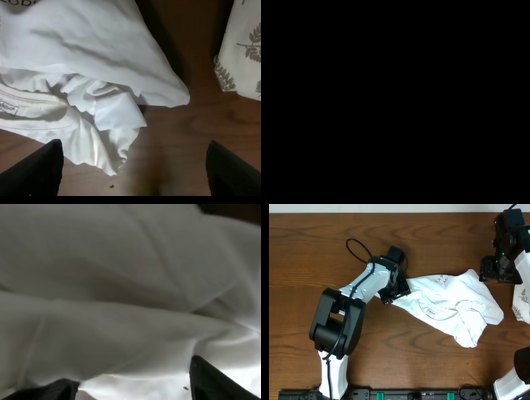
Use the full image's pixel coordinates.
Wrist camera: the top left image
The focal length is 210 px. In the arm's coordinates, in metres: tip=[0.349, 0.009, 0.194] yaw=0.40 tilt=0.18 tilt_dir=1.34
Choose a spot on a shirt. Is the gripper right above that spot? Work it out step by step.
Shirt: pixel (59, 63)
Spot straight below the gripper: (121, 72)
Error right in the picture: about -0.071 m
Error up in the picture: about 0.012 m
Picture right, in the arm's axes = (cos(yaw), sin(yaw)) = (cos(0.40), sin(0.40)) = (0.921, 0.389)
Picture up, in the arm's axes = (-sin(yaw), cos(yaw)) = (-0.389, 0.921)
Move = error right * picture right + error up * picture up = -0.071 * (0.921, 0.389) + 0.012 * (-0.389, 0.921) = (-0.070, -0.017) m
New position = tip + move = (0.349, 0.009) + (-0.070, -0.017) = (0.279, -0.008) m
Distance to move = sqrt((-0.070)^2 + (-0.017)^2) = 0.072 m
Lined up (within 0.02 m)? 0.072 >= 0.02, so no
